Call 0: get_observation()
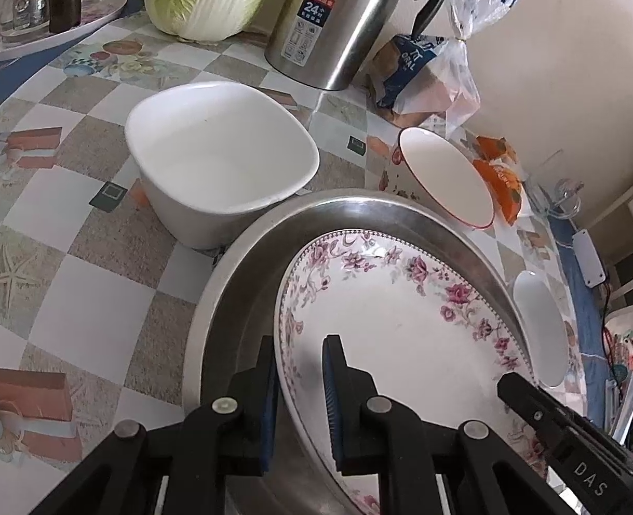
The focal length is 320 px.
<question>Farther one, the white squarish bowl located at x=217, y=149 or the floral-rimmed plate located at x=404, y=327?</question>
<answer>white squarish bowl</answer>
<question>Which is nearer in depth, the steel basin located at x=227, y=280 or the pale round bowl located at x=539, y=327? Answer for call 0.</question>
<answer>steel basin</answer>
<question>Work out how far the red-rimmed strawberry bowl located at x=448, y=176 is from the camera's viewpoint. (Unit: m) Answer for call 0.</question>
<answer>0.300</answer>
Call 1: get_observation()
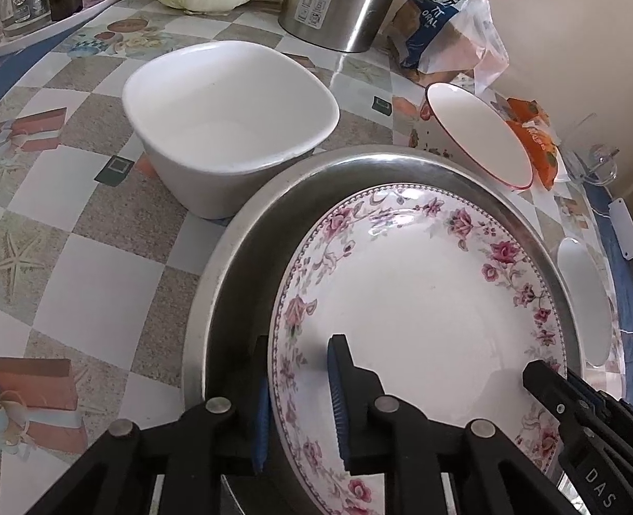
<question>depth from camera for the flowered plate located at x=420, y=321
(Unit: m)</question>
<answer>0.158</answer>
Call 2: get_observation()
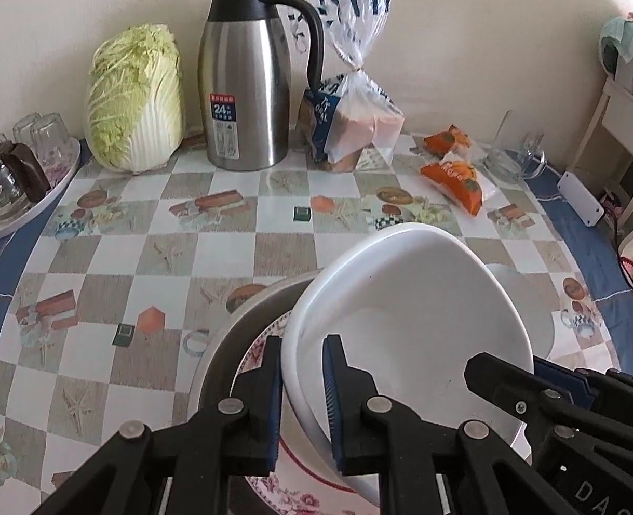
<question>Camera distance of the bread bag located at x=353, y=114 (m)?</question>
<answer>0.367</answer>
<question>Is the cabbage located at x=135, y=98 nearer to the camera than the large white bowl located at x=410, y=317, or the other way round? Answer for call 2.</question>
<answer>large white bowl</answer>
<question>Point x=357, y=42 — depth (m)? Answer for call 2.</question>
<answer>0.327</answer>
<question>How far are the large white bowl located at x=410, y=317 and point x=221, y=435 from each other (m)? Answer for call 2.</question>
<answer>0.113</answer>
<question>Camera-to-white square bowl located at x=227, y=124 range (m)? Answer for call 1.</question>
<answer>0.213</answer>
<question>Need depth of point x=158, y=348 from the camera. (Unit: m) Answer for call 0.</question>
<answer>0.157</answer>
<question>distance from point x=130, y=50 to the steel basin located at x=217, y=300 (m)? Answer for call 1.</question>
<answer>0.294</answer>
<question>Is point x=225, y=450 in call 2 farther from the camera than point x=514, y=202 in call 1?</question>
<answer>no</answer>
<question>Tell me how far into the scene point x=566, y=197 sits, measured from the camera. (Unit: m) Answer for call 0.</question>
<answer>0.430</answer>
